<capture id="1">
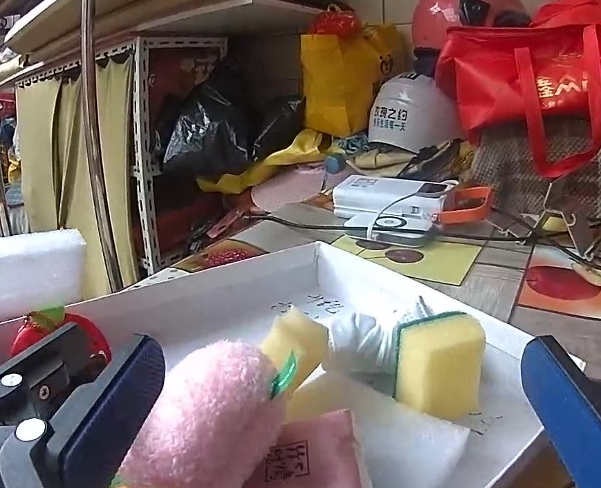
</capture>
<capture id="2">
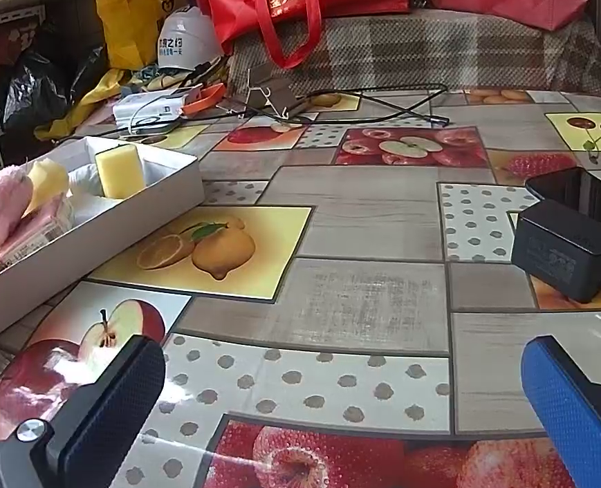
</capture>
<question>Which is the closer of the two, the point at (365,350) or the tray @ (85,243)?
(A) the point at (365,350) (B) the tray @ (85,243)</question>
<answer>A</answer>
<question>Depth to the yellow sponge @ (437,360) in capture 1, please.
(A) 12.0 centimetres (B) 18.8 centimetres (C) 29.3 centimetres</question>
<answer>B</answer>
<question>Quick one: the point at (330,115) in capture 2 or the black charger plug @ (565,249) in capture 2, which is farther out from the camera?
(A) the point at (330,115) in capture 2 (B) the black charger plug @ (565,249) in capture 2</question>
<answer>A</answer>
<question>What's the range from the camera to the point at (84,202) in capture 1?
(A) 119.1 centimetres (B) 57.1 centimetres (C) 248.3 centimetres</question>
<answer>A</answer>
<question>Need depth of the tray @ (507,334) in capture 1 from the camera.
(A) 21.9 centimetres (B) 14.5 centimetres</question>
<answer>A</answer>
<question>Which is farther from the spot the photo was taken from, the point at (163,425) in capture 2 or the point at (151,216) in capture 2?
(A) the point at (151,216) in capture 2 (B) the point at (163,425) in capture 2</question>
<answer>A</answer>
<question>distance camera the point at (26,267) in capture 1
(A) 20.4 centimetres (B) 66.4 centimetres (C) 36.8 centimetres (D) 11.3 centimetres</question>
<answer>A</answer>
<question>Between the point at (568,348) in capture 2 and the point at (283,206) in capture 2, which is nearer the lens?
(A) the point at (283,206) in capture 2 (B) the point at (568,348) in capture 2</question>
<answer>B</answer>
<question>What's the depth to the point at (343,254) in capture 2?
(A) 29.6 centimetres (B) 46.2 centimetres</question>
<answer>A</answer>
